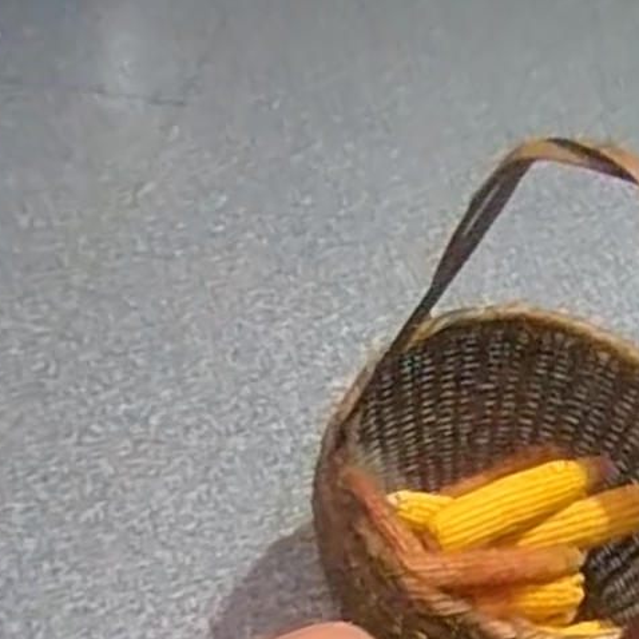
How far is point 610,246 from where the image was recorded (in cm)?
149.3

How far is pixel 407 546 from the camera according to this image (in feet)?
3.068

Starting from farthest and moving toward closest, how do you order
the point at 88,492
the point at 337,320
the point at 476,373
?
1. the point at 337,320
2. the point at 88,492
3. the point at 476,373

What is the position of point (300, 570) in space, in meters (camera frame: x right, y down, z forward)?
(-0.022, 0.289, 1.099)

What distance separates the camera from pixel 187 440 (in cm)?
125.1

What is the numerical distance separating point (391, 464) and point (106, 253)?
0.661 m

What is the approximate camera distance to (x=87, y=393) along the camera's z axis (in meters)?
1.323

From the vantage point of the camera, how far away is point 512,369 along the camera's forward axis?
101.5cm

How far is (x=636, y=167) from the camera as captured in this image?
617mm

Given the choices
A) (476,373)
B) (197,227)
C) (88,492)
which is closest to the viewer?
(476,373)

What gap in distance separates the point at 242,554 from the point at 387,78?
1103mm

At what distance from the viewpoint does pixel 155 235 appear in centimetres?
155.0

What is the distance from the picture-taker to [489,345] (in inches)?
38.94

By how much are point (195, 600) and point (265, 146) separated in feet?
2.988

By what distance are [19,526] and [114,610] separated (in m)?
0.173

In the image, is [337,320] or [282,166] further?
[282,166]

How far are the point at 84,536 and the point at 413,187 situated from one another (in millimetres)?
833

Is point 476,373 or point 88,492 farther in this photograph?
point 88,492

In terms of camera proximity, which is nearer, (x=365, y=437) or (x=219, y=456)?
(x=365, y=437)

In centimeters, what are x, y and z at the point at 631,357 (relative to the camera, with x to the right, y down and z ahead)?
(31.1, 3.8, 93.0)

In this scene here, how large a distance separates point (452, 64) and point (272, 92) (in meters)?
0.368

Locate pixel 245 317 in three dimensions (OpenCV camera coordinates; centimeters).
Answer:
(-10.7, -0.2, 141.1)

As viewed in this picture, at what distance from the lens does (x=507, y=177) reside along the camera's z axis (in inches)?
27.34
